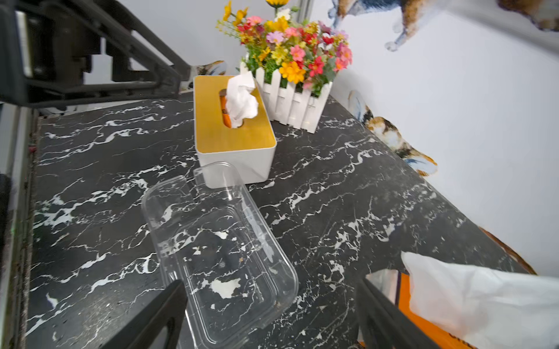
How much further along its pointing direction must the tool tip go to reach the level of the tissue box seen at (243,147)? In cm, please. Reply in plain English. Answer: The forward offset of the tissue box from the gripper's fingertips along the gripper's axis is 23.6 cm.
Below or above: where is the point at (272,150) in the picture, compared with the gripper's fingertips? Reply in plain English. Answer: The point at (272,150) appears above the gripper's fingertips in the picture.
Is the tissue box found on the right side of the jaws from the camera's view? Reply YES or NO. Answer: NO.
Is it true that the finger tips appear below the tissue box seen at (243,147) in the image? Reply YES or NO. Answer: YES.
